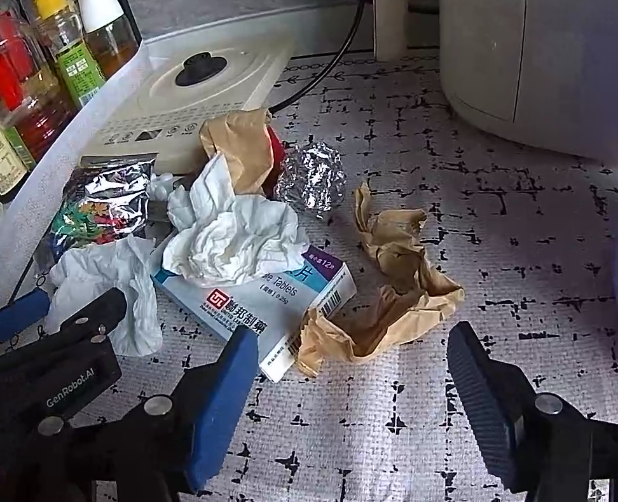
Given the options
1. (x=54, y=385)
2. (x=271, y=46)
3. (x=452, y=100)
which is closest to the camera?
(x=54, y=385)

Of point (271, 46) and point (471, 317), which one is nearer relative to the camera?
point (471, 317)

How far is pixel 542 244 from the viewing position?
191 millimetres

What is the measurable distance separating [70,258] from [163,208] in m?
0.075

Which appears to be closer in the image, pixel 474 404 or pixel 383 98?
pixel 474 404

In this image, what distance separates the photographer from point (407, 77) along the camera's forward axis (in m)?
0.329

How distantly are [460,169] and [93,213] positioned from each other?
0.246 metres

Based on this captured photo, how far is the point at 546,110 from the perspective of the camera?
0.200 meters

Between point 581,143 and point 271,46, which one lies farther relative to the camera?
point 271,46

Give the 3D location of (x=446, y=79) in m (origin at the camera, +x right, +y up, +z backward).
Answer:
(0.099, 0.125, -0.254)

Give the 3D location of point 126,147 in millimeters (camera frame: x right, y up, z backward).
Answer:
(-158, 85, -300)

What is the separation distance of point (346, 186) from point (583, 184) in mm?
162

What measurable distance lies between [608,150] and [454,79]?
4.77 inches

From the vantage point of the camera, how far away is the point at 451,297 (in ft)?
0.519

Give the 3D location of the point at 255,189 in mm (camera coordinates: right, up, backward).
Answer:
(-30, 34, -217)

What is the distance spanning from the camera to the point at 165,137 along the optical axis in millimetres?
291

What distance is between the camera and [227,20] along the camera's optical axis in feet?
1.335

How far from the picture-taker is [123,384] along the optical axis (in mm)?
194

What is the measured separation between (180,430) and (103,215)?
206mm

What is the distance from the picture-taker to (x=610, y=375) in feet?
0.449

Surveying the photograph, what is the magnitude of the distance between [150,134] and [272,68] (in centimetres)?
12.9

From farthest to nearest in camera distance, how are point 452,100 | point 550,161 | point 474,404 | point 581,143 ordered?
1. point 452,100
2. point 550,161
3. point 581,143
4. point 474,404

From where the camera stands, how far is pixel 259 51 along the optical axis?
365 millimetres
